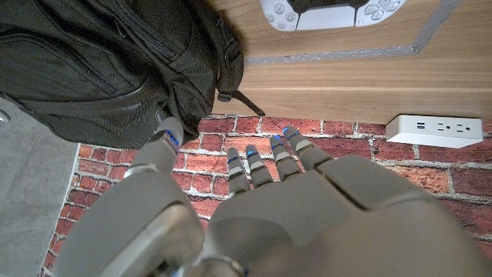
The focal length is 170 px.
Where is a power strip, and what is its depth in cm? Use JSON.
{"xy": [434, 128], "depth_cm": 39.1}
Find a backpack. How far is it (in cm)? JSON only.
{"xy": [100, 69], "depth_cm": 19.2}
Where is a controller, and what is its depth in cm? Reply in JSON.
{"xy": [330, 12], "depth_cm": 18.5}
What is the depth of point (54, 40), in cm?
16.8
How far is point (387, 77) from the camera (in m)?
0.32
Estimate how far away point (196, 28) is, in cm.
21.3
